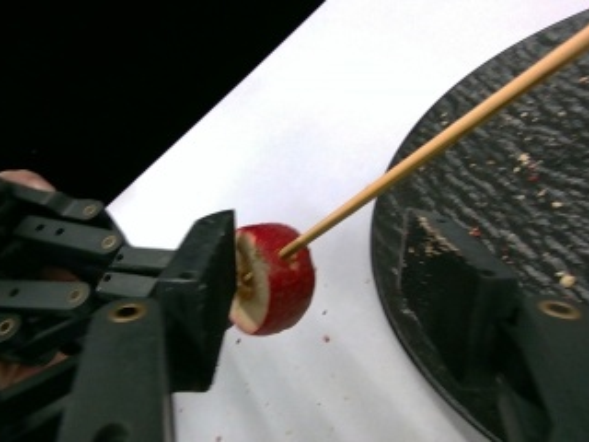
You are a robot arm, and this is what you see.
<question>Checking: how far is pixel (450, 61) from my camera right now in inches?</question>
<answer>Pixel (450, 61) sits about 10.5 inches away.</answer>
<question>Would pixel (337, 181) be more than 20 inches from the camera in this shot? Reply YES or NO.</question>
<answer>NO</answer>
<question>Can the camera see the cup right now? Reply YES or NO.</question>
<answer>NO</answer>
<question>Need the farther of pixel (140, 424) and the red fruit slice from the camera.</question>
<answer>The red fruit slice, I'd say.</answer>
